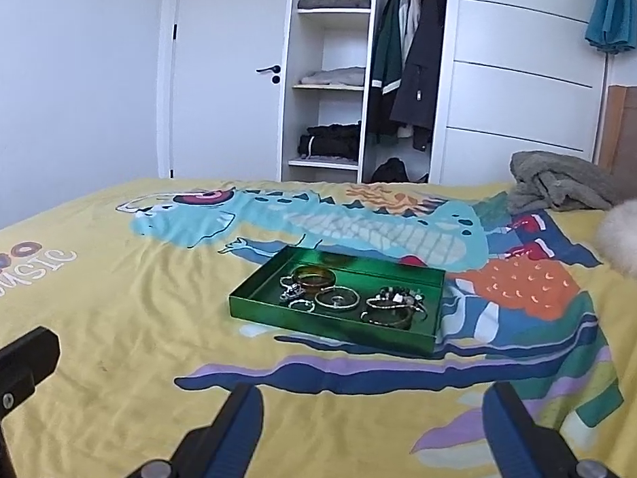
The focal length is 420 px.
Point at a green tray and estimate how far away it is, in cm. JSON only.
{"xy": [252, 301], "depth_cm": 57.3}
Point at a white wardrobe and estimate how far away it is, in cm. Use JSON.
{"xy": [521, 74], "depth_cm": 155.7}
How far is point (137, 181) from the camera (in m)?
1.410
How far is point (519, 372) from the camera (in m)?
0.493
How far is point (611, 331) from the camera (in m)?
0.454
